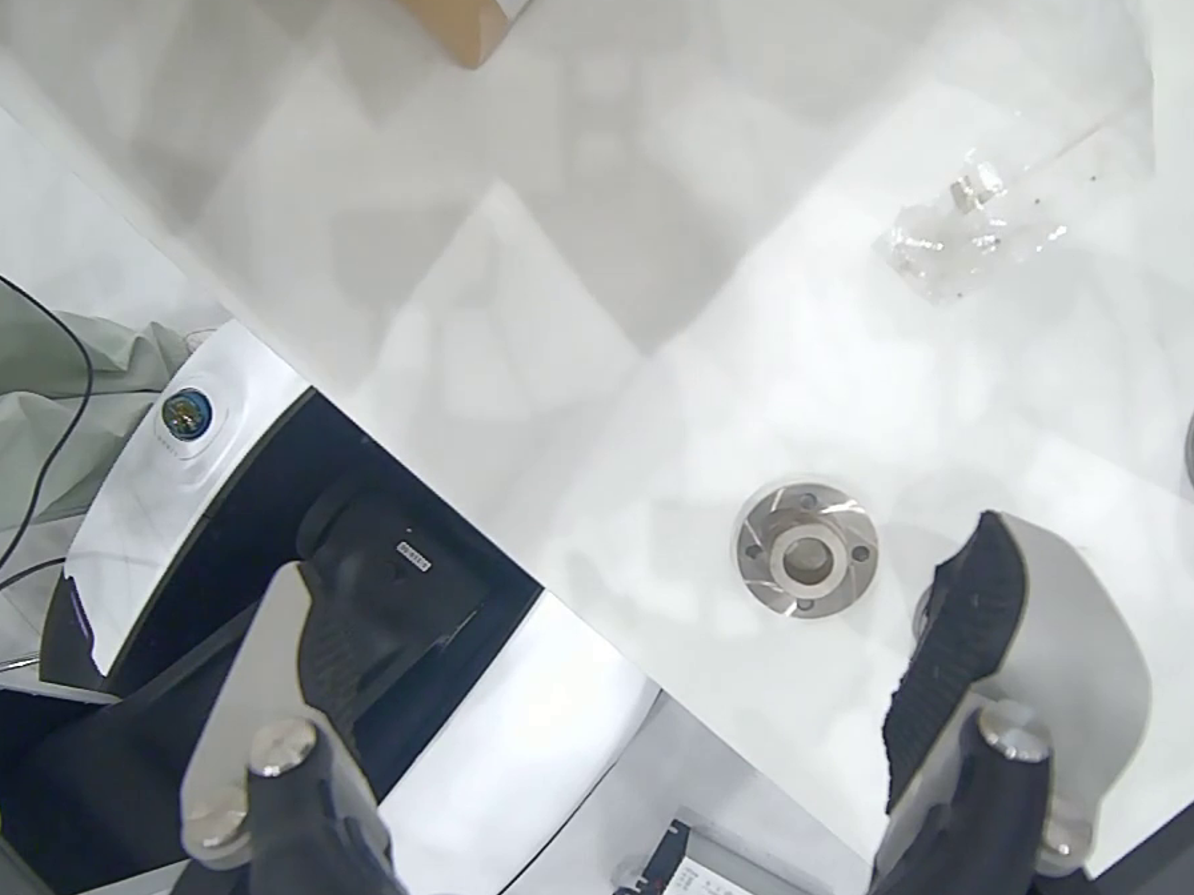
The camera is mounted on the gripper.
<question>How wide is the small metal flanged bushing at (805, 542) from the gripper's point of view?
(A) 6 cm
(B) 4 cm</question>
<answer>A</answer>
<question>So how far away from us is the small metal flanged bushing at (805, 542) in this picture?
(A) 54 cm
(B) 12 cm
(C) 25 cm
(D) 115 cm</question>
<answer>C</answer>
